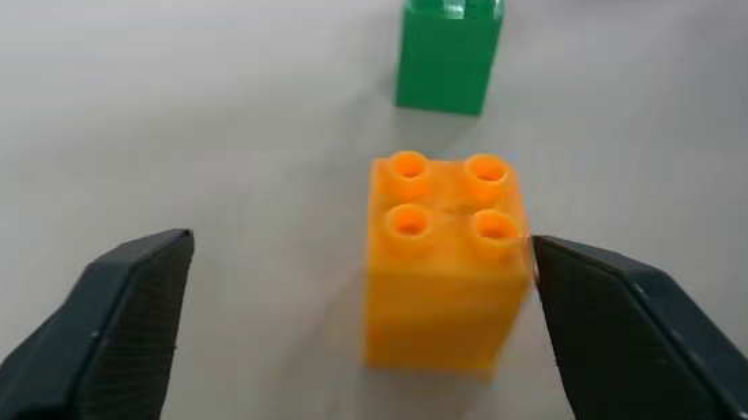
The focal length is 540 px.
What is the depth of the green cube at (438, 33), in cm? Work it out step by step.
True size ≈ 3.0 cm
Endpoints: (404, 29), (497, 40)
Apparent size = √((497 − 404)² + (40 − 29)²) = 94 px
Depth = focal length × true size / apparent size = 540 × 3.0 / 94 = 17.2 cm
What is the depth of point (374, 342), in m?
0.12
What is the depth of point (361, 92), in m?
0.21
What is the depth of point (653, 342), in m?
0.07
